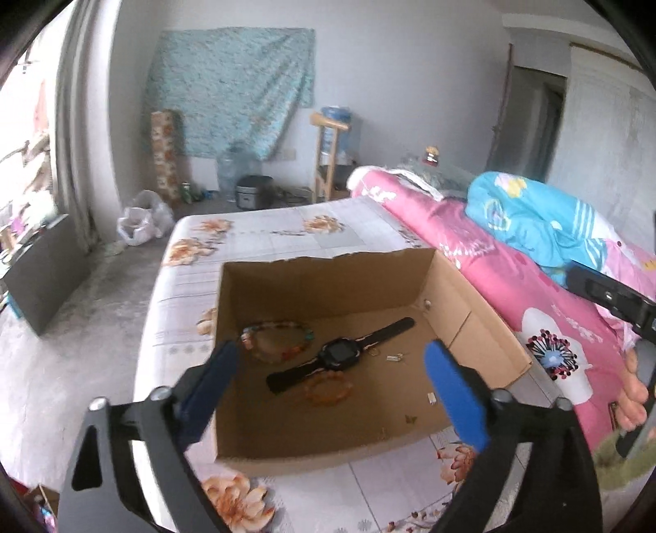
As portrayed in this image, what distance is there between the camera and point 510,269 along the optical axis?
49.1 cm

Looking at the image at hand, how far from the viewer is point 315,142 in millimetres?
1885

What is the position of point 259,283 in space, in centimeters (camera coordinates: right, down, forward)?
(-8.6, 0.9, 30.6)

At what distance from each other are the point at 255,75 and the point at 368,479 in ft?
7.14

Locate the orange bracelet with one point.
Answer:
[328,390]

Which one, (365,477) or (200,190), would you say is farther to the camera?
(200,190)

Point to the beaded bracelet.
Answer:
[277, 340]

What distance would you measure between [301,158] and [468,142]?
72.83 inches

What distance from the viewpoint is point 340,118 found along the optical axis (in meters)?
1.62

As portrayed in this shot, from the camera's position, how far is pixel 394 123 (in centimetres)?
190.4

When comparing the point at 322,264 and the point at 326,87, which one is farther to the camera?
the point at 326,87

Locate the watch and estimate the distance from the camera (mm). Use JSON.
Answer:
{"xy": [340, 353], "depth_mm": 314}

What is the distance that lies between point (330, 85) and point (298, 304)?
1998 millimetres

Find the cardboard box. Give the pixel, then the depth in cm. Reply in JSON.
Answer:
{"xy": [328, 279], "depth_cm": 33.3}

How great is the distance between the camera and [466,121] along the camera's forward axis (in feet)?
6.60

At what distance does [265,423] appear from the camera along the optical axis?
0.24 m

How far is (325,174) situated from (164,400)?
1.36 metres

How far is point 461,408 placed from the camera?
0.230 ft

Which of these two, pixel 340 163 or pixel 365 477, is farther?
pixel 340 163

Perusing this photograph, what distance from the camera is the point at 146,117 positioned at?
1.28m

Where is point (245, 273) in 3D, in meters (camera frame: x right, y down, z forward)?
(-0.100, -0.003, 0.292)
